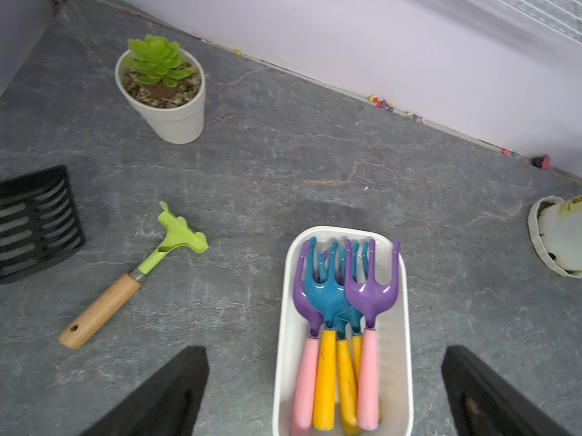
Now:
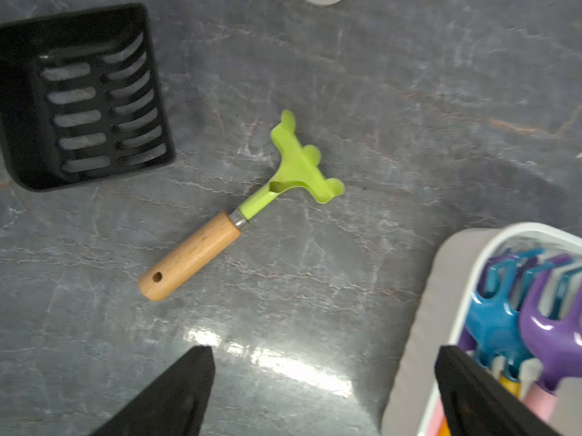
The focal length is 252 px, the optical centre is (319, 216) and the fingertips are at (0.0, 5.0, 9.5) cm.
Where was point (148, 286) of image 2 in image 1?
[67, 336]
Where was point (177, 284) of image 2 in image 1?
[91, 332]
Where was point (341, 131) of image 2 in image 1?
[208, 207]
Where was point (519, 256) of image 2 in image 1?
[333, 252]
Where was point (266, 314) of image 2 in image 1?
[168, 343]
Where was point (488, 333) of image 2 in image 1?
[332, 307]
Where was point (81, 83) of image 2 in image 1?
[17, 216]
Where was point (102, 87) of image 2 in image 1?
[34, 215]
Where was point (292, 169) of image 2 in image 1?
[175, 236]
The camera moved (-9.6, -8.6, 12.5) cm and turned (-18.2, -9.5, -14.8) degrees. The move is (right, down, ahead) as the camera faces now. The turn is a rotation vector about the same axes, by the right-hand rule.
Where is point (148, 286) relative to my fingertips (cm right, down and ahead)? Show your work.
Same point in image 1: (67, 336)
Lens distortion: small
Corrected for the turn = (67, 336) rotated by (18.2, 9.5, 14.8) degrees = (140, 190)
Shift in y = 190 − 286 = -96 px
Pixels from centre = 190 − 216 = -26 px
Depth = (focal length × move down − pixels from centre × move ahead) / shift = (252 × (-8.6) − (-26) × 12.5) / (-96) = (-2167.2 − (-325)) / (-96) = -1842.2 / (-96) = 19.2 cm
Right of the camera ≈ -13.1 cm
Down from the camera ≈ 5.0 cm
Offset = (right, down, depth) − fingertips = (-13.1, 5.0, 19.2) − (0.0, 5.0, 9.5) = (-13.1, 0.0, 9.7) cm
Between the fingers? no
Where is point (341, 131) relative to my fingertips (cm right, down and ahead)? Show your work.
Same point in image 1: (208, 207)
Lens distortion: small
Corrected for the turn = (208, 207) rotated by (18.2, 9.5, 14.8) degrees = (265, 102)
Shift in x = 265 − 341 = -76 px
Pixels from centre = 265 − 319 = -54 px
Depth = (focal length × move right − pixels from centre × move ahead) / shift = (252 × (-9.6) − (-54) × 12.5) / (-76) = (-2419.2 − (-675)) / (-76) = -1744.2 / (-76) = 22.9 cm
Right of the camera ≈ 2.0 cm
Down from the camera ≈ -7.3 cm
Offset = (right, down, depth) − fingertips = (2.0, -7.3, 22.9) − (0.0, 5.0, 9.5) = (2.0, -12.3, 13.4) cm
Between the fingers? no
